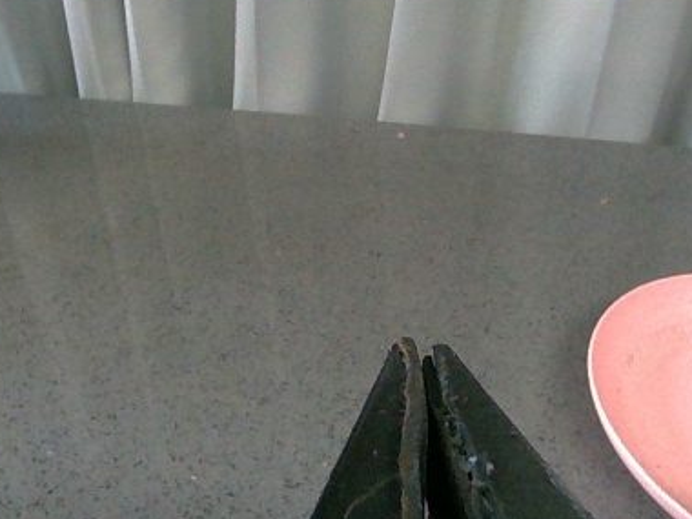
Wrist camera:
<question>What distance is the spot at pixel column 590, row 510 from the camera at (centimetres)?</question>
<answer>Around 36.2 centimetres</answer>
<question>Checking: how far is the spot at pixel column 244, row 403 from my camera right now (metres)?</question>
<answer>Around 0.420 metres</answer>
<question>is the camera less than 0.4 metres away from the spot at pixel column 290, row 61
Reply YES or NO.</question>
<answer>NO</answer>
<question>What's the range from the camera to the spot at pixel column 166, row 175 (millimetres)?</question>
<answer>Around 641 millimetres</answer>
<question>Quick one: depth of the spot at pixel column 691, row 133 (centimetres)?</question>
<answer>Around 71.5 centimetres</answer>
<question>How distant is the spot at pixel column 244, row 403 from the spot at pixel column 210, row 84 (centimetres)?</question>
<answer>Around 44.0 centimetres</answer>
